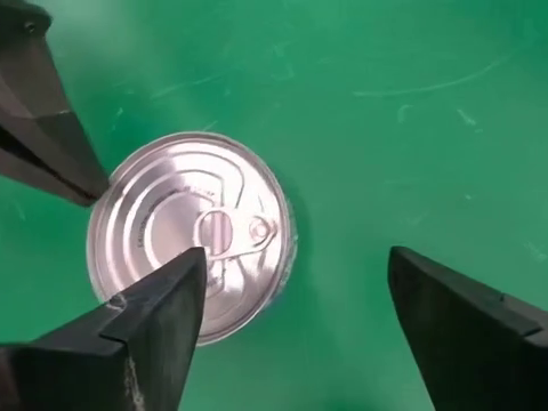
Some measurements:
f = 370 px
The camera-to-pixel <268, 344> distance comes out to 17 centimetres.
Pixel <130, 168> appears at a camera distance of 16 centimetres.
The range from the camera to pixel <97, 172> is 15 centimetres.
